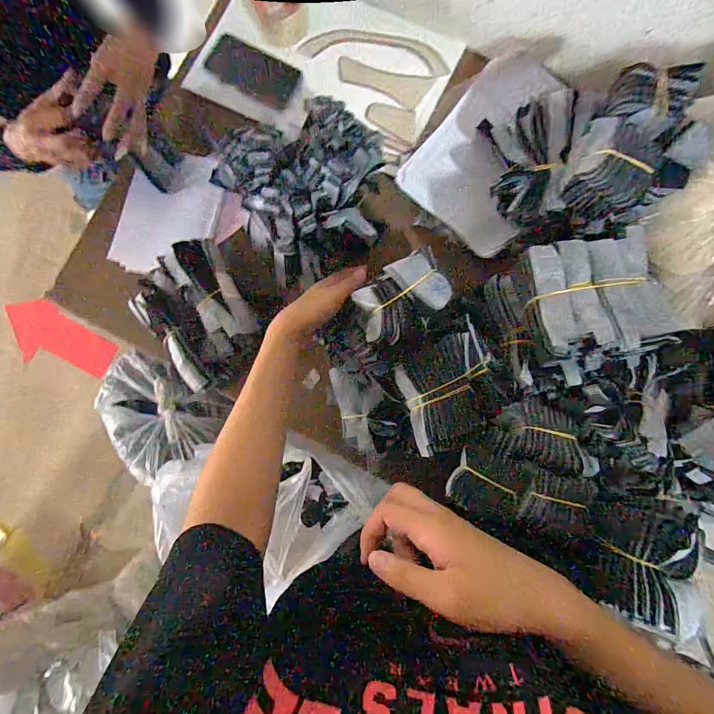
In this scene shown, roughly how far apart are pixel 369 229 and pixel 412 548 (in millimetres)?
374

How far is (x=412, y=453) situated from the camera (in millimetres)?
493

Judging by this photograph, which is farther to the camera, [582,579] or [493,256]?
[493,256]

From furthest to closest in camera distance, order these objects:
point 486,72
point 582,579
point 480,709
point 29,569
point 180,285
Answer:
point 29,569 → point 486,72 → point 180,285 → point 582,579 → point 480,709

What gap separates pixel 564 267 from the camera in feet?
1.406

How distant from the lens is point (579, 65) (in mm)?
583

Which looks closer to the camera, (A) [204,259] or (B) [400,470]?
(B) [400,470]

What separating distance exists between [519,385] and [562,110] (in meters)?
0.367

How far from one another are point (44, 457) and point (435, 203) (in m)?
1.810

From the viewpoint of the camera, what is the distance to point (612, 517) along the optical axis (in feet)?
1.404

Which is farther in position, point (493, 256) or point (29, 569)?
point (29, 569)

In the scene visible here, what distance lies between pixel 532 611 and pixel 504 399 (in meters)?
0.267

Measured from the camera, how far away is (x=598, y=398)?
1.500 feet

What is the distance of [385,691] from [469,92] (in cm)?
77.8

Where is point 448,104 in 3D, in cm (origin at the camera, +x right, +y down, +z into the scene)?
(15.3, -42.2, 63.6)

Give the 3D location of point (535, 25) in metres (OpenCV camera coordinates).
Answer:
(0.273, -0.506, 0.581)

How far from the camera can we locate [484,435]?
483mm

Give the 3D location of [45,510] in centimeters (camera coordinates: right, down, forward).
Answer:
(-125.7, 61.7, 153.5)

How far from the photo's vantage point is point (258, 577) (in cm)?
30.7

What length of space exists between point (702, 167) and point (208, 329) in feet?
2.140

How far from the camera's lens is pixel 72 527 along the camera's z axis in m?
1.591

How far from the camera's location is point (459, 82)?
2.086ft

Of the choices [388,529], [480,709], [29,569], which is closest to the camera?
[480,709]
